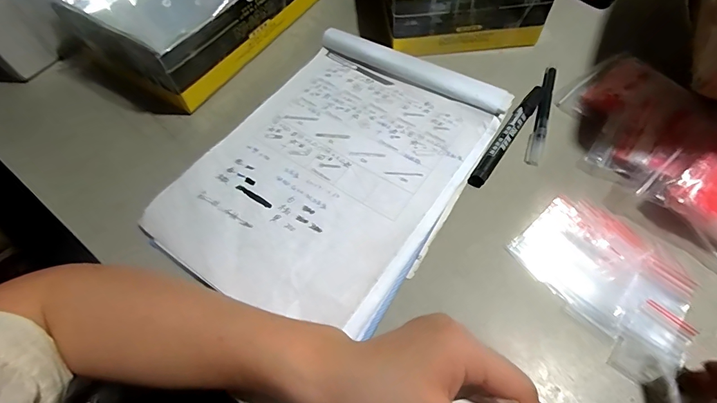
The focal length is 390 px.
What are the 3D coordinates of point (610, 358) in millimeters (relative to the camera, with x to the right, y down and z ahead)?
(184, 115, 288)

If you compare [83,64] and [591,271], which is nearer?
[591,271]

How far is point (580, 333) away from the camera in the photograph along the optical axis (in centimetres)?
29.9

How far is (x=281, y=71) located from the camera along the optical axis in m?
0.46

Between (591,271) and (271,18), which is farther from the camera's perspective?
(271,18)

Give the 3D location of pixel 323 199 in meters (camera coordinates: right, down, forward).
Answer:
(-0.032, -0.001, 0.357)

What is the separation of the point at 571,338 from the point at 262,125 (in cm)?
33.2

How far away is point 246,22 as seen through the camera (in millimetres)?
423

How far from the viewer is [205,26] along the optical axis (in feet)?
1.25

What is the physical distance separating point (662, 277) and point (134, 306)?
390 mm

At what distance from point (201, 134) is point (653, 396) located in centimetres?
43.7

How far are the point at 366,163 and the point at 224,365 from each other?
21.1cm

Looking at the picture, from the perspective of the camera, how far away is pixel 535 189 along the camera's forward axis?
1.212 ft

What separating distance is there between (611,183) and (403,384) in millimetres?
279

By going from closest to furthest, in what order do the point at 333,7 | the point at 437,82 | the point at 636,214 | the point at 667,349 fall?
the point at 667,349, the point at 636,214, the point at 437,82, the point at 333,7

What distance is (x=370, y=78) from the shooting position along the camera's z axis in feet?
1.40

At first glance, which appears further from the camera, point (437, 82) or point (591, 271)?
point (437, 82)

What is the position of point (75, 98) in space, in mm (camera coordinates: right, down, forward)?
(-323, -118, 451)

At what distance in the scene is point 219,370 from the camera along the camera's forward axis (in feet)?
0.83

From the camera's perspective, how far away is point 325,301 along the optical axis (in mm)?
310

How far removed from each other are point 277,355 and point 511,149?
28.0cm

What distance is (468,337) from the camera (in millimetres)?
221

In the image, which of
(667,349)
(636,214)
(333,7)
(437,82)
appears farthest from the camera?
(333,7)
